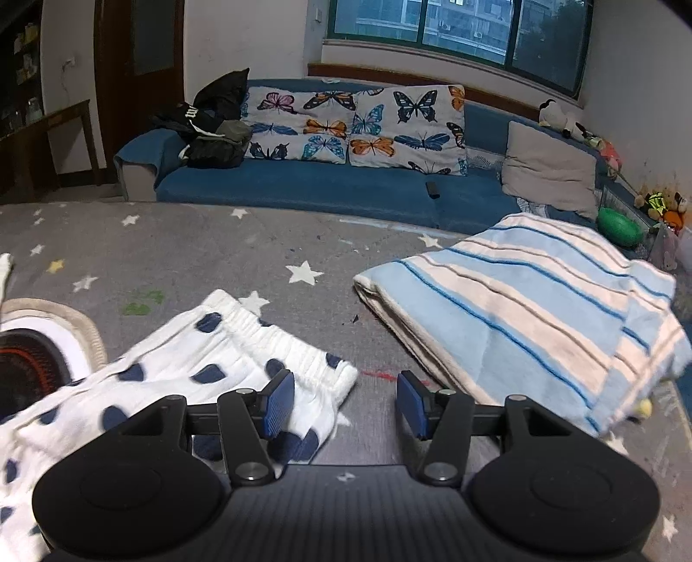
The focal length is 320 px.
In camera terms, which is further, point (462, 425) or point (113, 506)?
point (462, 425)

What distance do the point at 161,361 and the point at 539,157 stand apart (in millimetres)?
1828

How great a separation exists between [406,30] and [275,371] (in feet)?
8.653

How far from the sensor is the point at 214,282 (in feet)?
0.798

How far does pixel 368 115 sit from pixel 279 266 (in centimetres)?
144.5

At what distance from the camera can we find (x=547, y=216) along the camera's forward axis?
4.123 feet

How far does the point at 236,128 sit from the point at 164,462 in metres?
1.541

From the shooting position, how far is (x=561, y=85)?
1731 millimetres

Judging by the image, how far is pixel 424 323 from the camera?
0.197 meters

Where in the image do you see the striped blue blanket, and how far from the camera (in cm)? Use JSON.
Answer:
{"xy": [541, 311], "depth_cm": 17.4}

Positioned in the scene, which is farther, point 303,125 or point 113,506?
point 303,125

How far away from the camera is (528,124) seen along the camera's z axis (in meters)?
1.394

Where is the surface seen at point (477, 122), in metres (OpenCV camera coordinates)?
(0.698, -0.935, 1.412)

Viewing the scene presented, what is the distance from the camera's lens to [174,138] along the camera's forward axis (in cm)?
112.4

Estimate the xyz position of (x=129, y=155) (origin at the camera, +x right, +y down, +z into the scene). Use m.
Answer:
(-0.889, -0.592, 1.013)

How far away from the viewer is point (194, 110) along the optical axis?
119.3 centimetres

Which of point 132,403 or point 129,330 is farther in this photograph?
point 129,330

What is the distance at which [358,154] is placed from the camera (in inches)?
55.27
